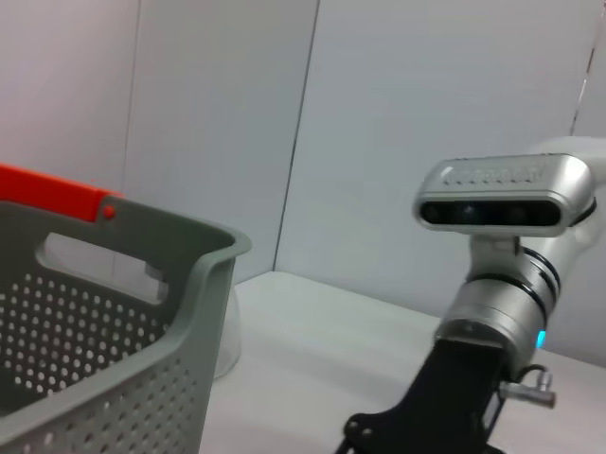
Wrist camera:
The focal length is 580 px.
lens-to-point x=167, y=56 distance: 59.2 centimetres.
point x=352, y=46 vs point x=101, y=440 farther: Point x=352, y=46.
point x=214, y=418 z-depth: 49.7 centimetres.
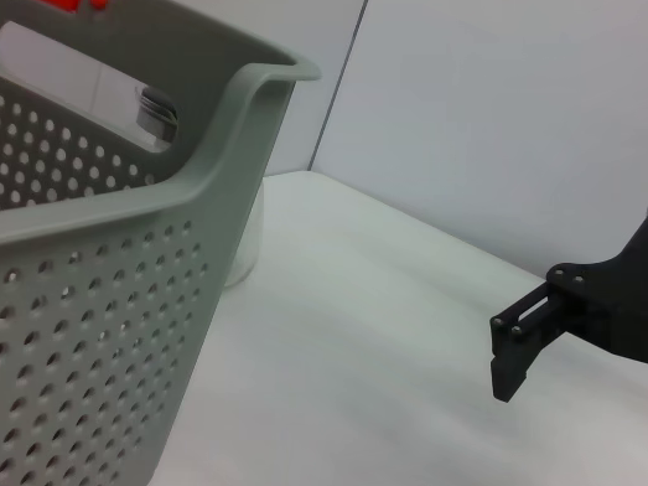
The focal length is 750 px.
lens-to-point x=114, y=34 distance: 33.3 centimetres.
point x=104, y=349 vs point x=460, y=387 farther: Point x=460, y=387.
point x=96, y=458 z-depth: 25.3 centimetres.
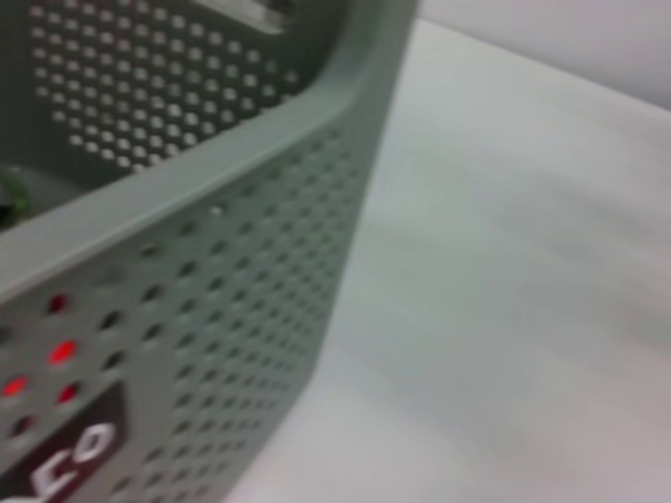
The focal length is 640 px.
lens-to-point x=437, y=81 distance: 61.9 centimetres.
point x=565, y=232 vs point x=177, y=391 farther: Point x=565, y=232.
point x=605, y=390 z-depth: 31.5 centimetres.
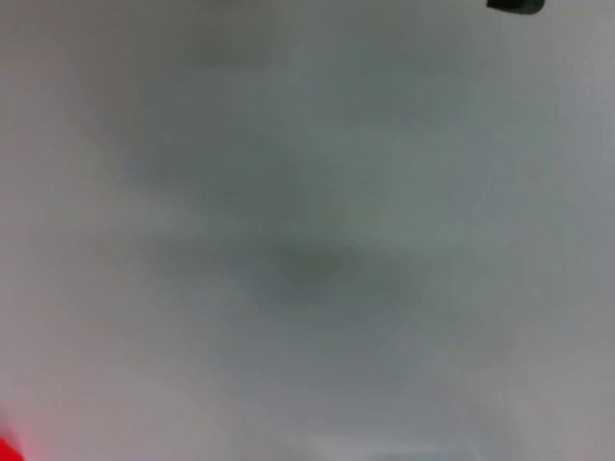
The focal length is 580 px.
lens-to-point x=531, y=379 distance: 19.6 centimetres.
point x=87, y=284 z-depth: 20.7 centimetres.
